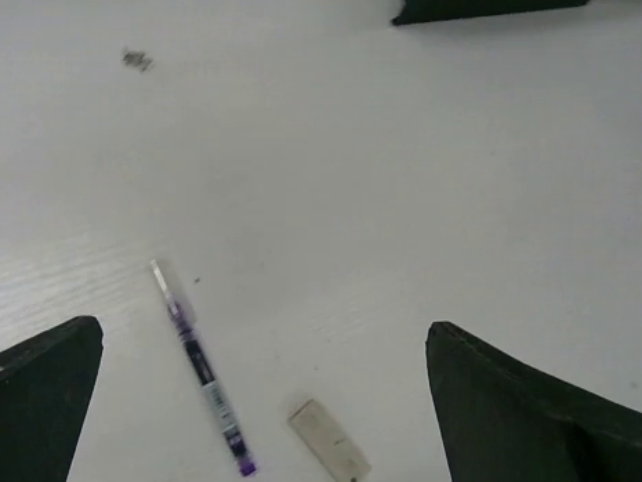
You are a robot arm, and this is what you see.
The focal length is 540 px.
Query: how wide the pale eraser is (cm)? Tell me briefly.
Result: roughly 2.1 cm
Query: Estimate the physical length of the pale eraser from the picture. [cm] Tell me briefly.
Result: Probably 5.5 cm.
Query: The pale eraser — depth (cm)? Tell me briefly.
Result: Depth: 32.1 cm.
